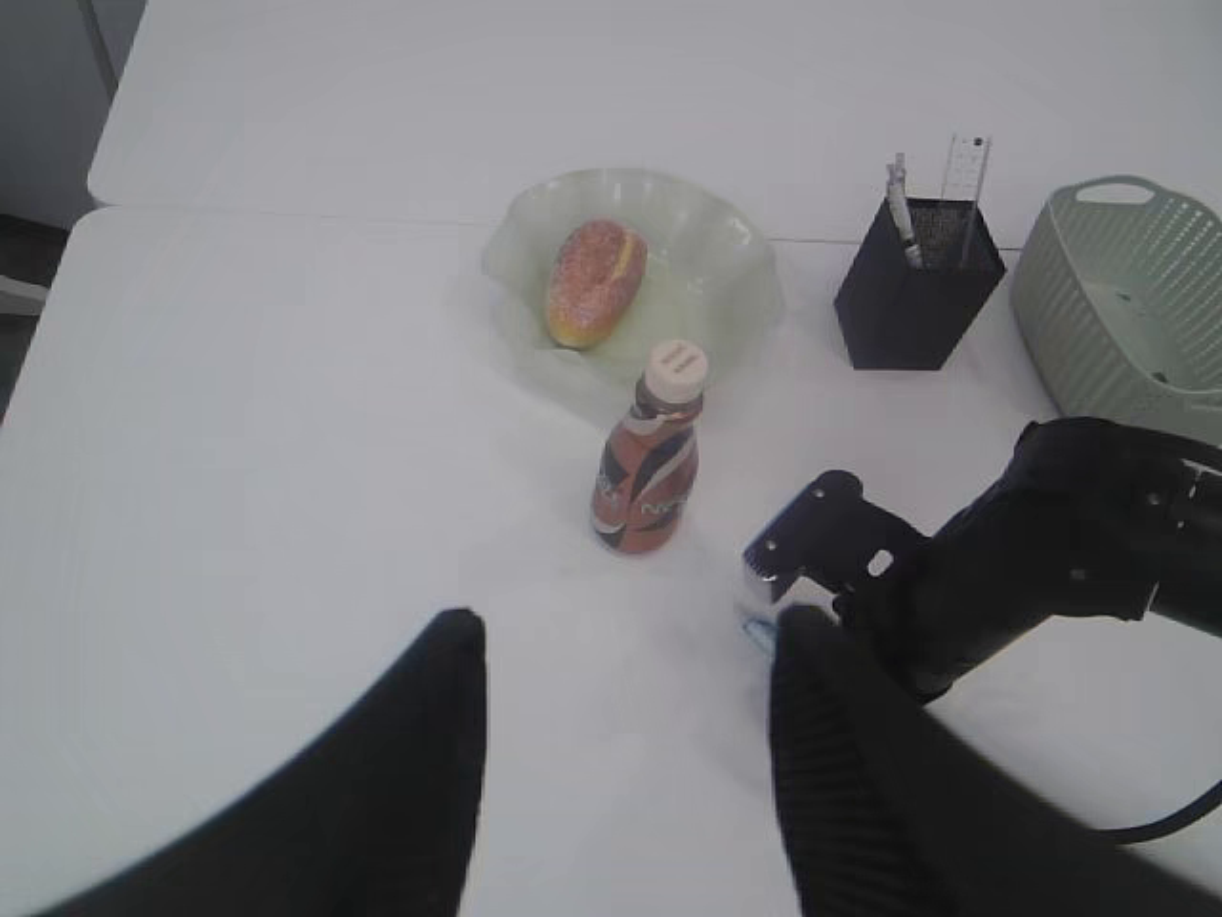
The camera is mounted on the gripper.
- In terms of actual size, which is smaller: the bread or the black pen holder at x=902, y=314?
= bread
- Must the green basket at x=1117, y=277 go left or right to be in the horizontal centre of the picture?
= left
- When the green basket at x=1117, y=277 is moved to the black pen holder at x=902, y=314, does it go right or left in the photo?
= left
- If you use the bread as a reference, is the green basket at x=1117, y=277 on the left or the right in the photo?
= right
